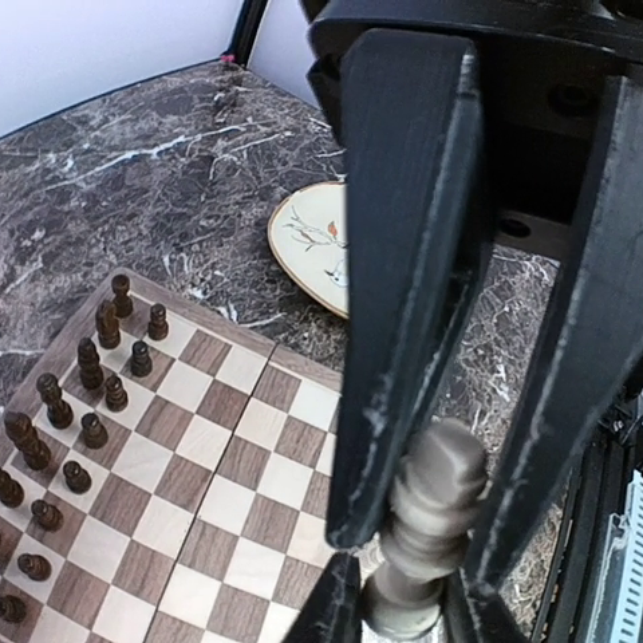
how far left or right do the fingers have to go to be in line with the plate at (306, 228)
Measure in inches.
I'd say 3.5 inches left.
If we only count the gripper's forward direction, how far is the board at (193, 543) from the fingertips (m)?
Still 0.094 metres.
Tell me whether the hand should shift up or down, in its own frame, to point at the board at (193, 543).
Move the gripper down.
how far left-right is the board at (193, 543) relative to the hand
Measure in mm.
About 117 millimetres left.
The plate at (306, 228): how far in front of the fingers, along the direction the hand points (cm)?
Around 38.4 centimetres forward.
